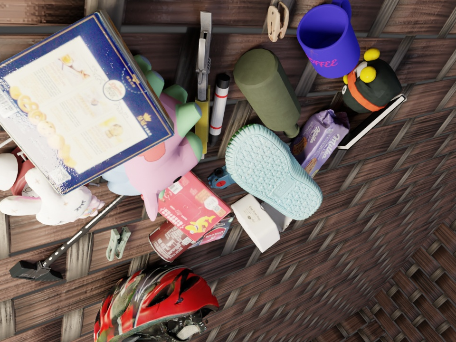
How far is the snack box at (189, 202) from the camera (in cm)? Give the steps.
Edges: (166, 187), (210, 229)
Actual size: about 10.6 cm
Size in pixels = sqrt((210 - 166)^2 + (229 - 187)^2) = 61 px
Focal length: about 440 px
Depth = focal length * actual size / size in pixels = 440 * 10.6 / 61 = 76.5 cm
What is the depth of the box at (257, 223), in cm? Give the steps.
Edges: (245, 195), (279, 240)
Actual size: about 12.4 cm
Size in pixels = sqrt((279 - 245)^2 + (240 - 195)^2) = 56 px
Depth = focal length * actual size / size in pixels = 440 * 12.4 / 56 = 97.4 cm
